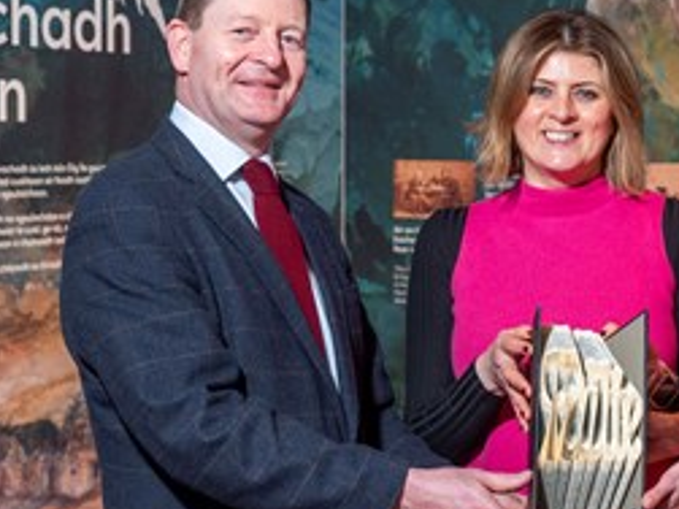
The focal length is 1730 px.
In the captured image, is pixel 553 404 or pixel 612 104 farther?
pixel 612 104

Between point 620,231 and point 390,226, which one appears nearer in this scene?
point 620,231

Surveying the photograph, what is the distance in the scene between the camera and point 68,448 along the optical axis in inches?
169

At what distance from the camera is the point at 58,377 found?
427 cm

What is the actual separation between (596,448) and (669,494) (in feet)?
1.10

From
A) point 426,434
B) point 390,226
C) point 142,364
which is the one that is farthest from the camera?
point 390,226

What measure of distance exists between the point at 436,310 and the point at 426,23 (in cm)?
227

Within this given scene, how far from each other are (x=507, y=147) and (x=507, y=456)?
0.56 m

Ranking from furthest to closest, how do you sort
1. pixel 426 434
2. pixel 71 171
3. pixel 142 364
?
pixel 71 171 → pixel 426 434 → pixel 142 364

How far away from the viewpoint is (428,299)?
3120 mm

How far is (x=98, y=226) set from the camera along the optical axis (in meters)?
2.30

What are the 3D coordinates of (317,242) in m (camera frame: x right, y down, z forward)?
(-0.03, -0.02, 2.59)

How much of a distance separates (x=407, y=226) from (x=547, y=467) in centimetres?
297

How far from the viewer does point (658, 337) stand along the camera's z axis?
296cm

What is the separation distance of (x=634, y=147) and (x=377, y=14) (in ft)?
7.70

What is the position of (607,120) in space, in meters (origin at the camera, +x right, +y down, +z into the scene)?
(0.47, -0.24, 3.06)

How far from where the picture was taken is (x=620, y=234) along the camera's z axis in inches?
118

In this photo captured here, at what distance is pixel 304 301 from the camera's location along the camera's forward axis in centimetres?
243

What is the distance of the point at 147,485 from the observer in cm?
230

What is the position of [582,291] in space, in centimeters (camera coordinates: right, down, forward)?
(42, 6, 295)

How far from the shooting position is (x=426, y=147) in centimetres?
526

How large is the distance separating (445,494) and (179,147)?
0.60 meters

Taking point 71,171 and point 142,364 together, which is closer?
point 142,364
